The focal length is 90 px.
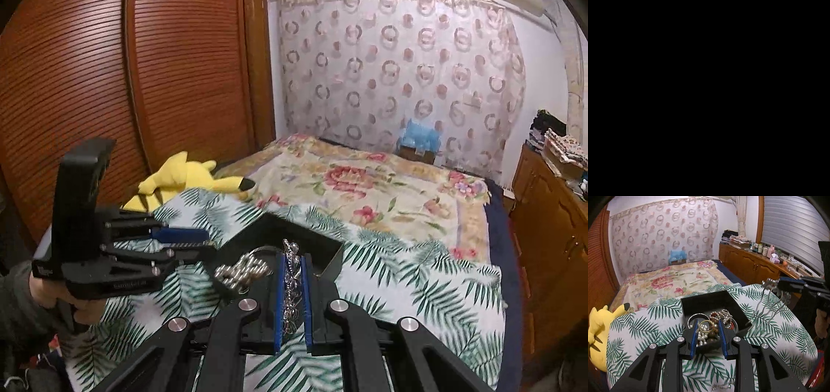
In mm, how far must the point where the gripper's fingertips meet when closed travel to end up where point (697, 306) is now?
122

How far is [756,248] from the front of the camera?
1.42m

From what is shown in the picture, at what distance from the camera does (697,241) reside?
170.3 centimetres

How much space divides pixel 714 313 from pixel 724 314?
28 mm

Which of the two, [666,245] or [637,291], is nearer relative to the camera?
[637,291]

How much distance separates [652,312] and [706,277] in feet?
2.73

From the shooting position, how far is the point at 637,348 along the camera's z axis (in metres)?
0.16

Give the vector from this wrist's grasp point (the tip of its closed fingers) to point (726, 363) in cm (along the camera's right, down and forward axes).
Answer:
(3.7, 10.6, 3.1)

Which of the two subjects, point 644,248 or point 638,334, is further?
point 644,248

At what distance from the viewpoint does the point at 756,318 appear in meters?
0.26

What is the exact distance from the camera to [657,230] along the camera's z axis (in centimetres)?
121.6

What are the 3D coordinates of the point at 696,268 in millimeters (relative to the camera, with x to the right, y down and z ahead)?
(-170, -396, 1188)

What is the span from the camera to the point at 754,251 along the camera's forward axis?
1.41 m

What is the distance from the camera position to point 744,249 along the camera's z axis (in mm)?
1413

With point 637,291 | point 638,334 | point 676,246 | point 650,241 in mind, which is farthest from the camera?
point 676,246

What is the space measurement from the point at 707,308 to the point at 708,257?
6.569ft

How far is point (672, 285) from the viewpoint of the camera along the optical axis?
0.87 m

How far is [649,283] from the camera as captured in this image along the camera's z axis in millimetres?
905

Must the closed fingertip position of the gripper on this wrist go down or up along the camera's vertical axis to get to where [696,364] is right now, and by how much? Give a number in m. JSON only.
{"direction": "down", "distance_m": 0.105}

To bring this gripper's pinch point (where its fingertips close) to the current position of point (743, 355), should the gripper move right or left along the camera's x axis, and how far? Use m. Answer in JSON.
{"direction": "right", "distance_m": 0.027}

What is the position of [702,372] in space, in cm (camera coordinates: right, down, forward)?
(-1.3, 15.2, 14.5)

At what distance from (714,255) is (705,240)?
18.64 inches

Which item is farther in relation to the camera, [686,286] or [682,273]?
[682,273]

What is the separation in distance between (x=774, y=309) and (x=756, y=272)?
3.940ft

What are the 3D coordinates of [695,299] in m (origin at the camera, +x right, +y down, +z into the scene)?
(-0.035, 0.002, 0.235)

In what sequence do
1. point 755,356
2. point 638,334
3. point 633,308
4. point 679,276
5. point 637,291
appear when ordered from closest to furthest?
point 755,356, point 638,334, point 633,308, point 637,291, point 679,276

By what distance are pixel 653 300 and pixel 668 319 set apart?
1.863 ft
